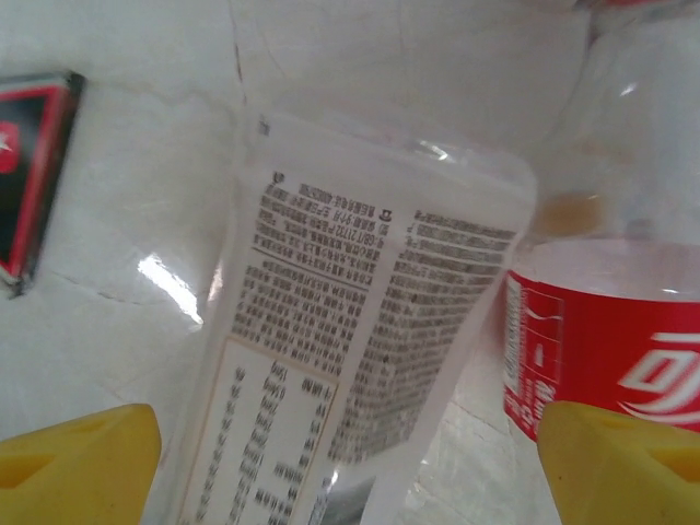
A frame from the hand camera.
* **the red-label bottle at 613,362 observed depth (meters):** 0.095
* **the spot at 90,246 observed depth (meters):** 0.136
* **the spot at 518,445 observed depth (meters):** 0.164
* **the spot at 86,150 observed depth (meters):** 0.128
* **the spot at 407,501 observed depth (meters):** 0.168
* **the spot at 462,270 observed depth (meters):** 0.078
